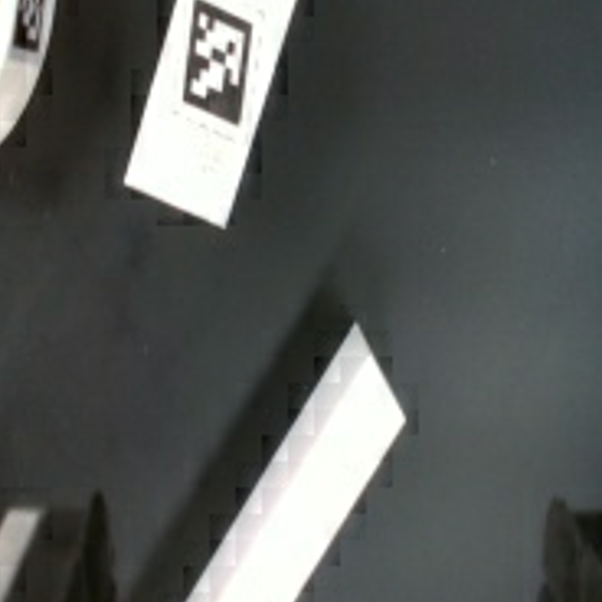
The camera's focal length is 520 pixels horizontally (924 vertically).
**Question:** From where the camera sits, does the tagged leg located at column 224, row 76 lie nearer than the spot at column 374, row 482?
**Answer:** yes

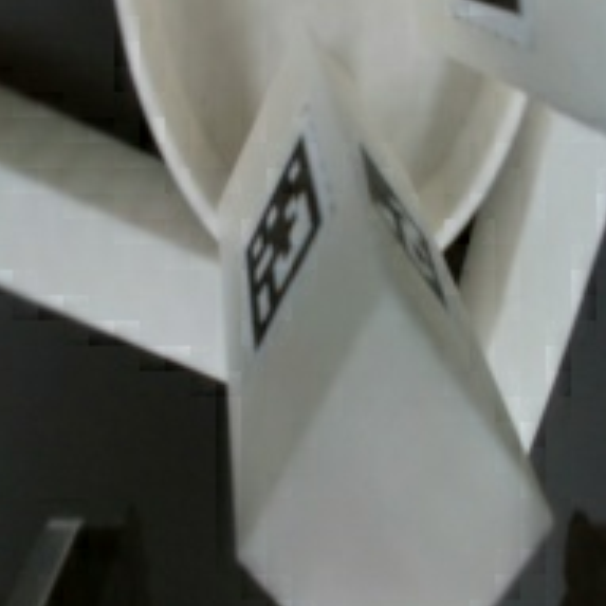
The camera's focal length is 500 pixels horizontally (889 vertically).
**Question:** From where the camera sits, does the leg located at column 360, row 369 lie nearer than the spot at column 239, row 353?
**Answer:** yes

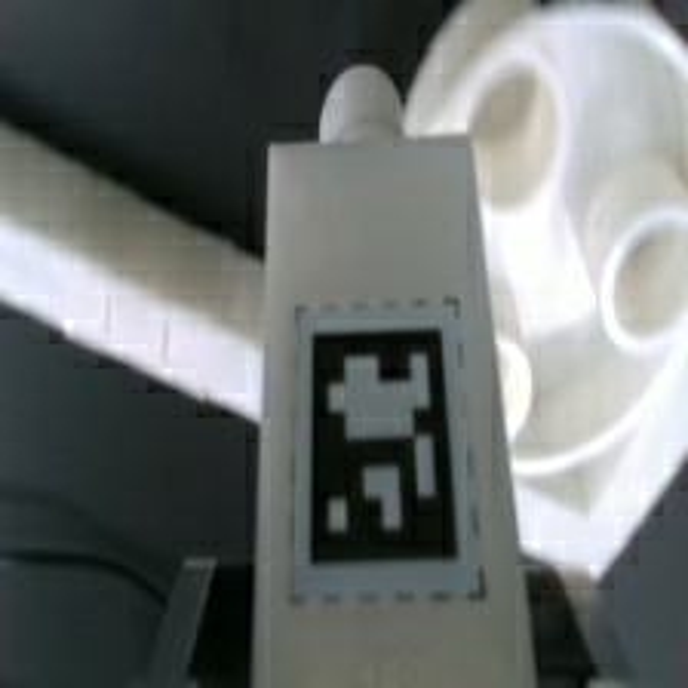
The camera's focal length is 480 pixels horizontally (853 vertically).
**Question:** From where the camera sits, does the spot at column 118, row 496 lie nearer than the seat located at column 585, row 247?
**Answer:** no

